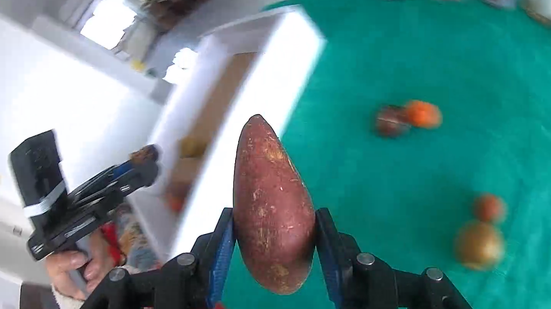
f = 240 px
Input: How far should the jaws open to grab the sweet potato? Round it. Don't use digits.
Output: three centimetres
